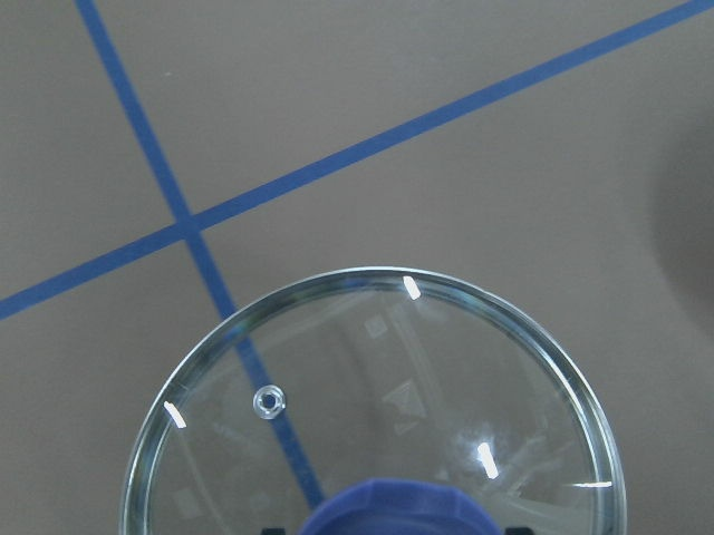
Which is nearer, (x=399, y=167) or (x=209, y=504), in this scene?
(x=209, y=504)

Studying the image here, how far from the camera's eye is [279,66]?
311 millimetres

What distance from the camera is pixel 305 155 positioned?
30.6 cm

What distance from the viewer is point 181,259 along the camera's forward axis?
0.294 metres

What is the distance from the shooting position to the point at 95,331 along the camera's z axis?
28.6 cm

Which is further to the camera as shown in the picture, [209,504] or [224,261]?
[224,261]

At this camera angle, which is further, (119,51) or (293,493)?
(119,51)

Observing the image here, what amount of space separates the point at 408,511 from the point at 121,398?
7.34 inches

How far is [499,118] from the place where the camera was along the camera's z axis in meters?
0.316

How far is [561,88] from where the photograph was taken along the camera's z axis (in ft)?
1.055

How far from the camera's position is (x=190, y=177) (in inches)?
11.80

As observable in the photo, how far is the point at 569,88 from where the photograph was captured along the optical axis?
0.322m

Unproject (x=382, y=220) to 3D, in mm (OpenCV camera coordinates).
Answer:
(15, -29, 304)

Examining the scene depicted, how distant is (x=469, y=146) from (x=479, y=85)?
0.040m

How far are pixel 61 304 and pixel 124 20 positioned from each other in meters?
0.172

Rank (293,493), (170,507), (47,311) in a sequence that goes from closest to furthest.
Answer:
(170,507) < (293,493) < (47,311)

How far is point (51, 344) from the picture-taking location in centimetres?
28.4

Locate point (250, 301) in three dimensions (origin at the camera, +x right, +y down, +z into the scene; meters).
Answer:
(-0.060, 0.018, 0.293)

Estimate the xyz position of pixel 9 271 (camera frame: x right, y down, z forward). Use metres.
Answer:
(-0.193, 0.001, 0.287)

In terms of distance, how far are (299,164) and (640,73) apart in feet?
0.732

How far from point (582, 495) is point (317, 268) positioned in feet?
0.563

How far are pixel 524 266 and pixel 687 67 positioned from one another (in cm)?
17.1

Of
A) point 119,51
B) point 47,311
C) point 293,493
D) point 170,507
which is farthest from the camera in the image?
point 119,51
